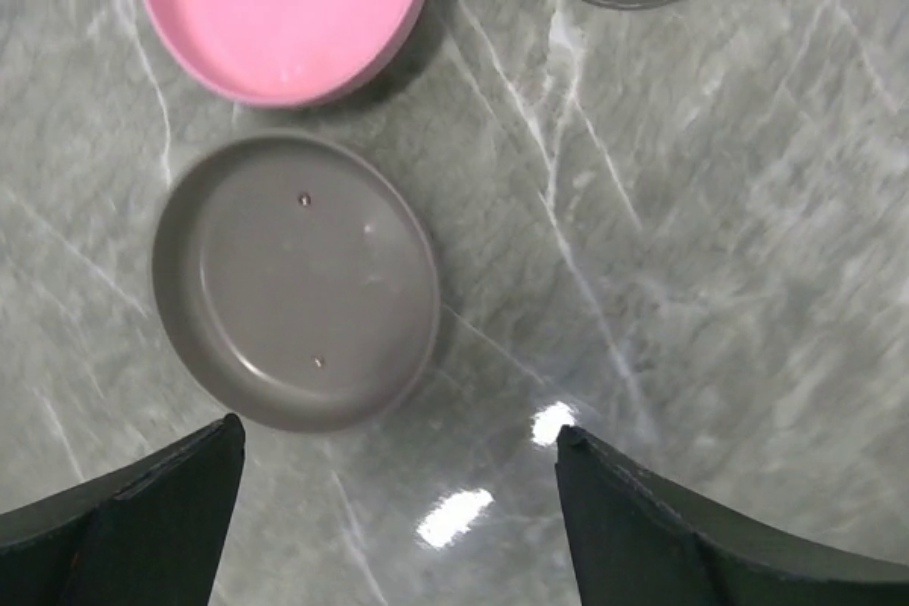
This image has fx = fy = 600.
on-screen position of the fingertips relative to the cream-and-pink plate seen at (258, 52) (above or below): Below.
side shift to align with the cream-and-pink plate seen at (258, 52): Left 2.4 in.
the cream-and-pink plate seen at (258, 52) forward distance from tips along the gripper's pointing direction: 6.3 in.
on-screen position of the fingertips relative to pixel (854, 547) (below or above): Above.
